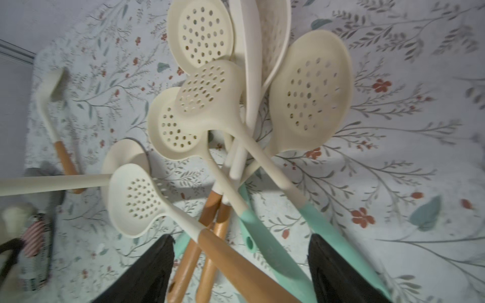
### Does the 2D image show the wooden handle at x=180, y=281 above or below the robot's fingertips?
below

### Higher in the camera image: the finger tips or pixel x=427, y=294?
the finger tips

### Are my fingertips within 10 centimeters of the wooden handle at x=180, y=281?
no

